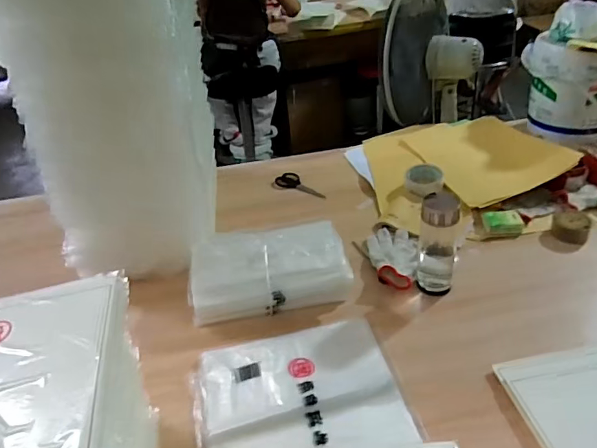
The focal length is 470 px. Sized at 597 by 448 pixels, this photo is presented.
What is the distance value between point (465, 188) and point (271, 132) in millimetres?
1798

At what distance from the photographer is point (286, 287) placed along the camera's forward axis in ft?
2.751

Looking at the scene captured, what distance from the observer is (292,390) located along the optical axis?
0.733 m

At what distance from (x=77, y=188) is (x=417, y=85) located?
1034 mm

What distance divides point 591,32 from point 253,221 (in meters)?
0.951

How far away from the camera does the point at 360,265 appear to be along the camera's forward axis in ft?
3.168

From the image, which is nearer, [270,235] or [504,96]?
[270,235]

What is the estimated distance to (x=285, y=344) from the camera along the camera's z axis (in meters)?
0.804

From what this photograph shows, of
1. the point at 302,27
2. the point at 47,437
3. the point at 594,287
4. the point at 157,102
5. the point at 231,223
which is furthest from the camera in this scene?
the point at 302,27

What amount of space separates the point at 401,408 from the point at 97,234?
682 millimetres

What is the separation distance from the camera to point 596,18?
1143 mm

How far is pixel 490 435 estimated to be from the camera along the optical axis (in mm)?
656

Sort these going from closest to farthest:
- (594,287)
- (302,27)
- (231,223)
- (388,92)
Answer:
(594,287) → (231,223) → (388,92) → (302,27)

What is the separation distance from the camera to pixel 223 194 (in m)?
1.257

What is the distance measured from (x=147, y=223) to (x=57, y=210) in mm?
193

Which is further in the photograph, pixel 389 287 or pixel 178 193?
pixel 178 193

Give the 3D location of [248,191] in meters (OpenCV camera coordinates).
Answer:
(-0.134, -0.085, 1.258)

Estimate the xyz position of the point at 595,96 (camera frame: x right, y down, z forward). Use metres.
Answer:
(0.740, -0.317, 1.180)

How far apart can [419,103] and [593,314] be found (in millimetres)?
856

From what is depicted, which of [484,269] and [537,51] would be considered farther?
[537,51]

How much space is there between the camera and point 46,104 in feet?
2.706

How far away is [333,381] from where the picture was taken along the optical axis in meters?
0.740

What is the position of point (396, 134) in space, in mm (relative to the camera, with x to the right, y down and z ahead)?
(292, -264, 1404)
